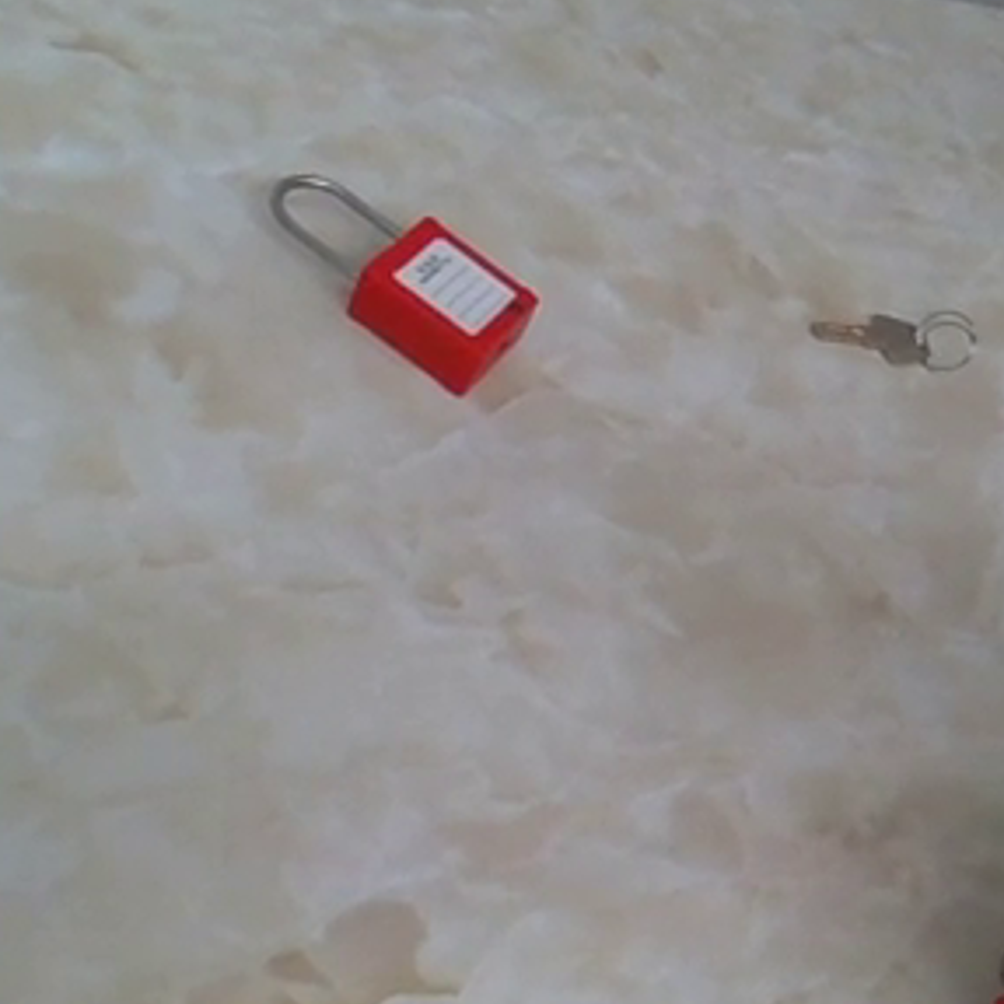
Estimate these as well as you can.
Input: Poking the key at x=886, y=334 so it moves toward the image's vertical centre line: right or left side?
A) right
B) left
Output: A
Input: A point further along the ray from the key at x=886, y=334 past the padlock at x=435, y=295 lies on which side of the padlock, right or left?
A) left
B) right
Output: A
